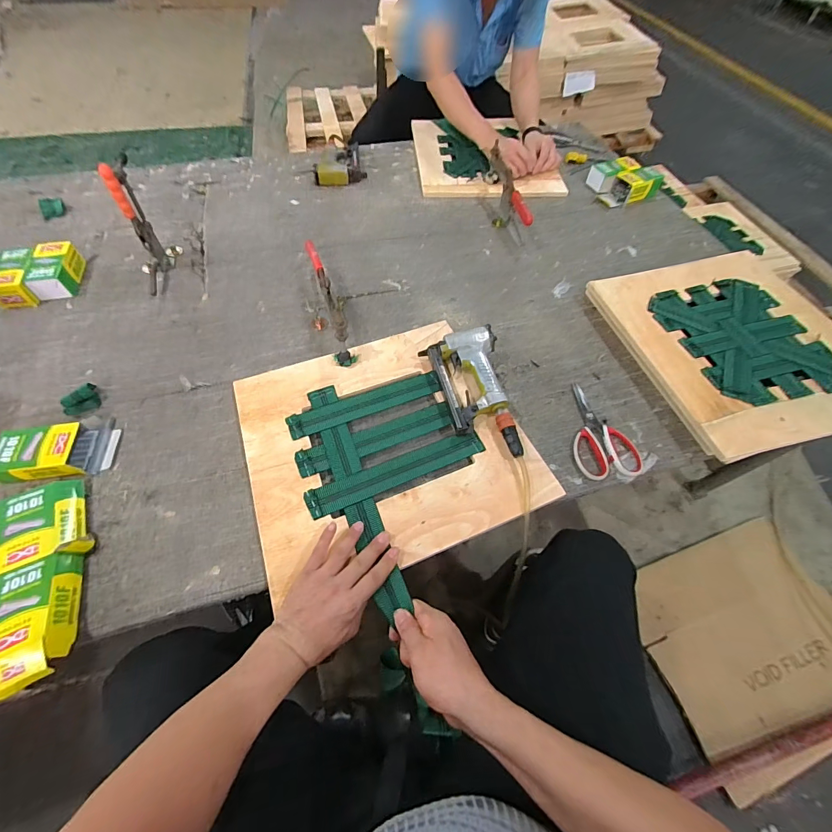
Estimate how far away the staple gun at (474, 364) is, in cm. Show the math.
Endpoints: (482, 326), (515, 458)
Real span ~ 23.6 cm
Apparent span = sqrt((515 - 482)**2 + (458 - 326)**2) = 136 px
Focal length ~ 380 px
Depth = focal length * real span / apparent span = 380 * 23.6 / 136 = 65.9 cm
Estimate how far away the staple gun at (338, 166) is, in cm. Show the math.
Endpoints: (314, 176), (360, 162)
Real span ~ 13.9 cm
Apparent span = sqrt((360 - 314)**2 + (176 - 162)**2) = 48 px
Depth = focal length * real span / apparent span = 380 * 13.9 / 48 = 110.0 cm
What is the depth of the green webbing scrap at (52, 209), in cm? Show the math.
Endpoints: (39, 209), (67, 209)
Real span ~ 6.9 cm
Apparent span = 67 - 39 = 28 px
Depth = focal length * real span / apparent span = 380 * 6.9 / 28 = 93.6 cm
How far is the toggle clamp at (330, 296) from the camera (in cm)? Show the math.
Endpoints: (312, 242), (347, 366)
Real span ~ 25.2 cm
Apparent span = sqrt((347 - 312)**2 + (366 - 242)**2) = 129 px
Depth = focal length * real span / apparent span = 380 * 25.2 / 129 = 74.2 cm
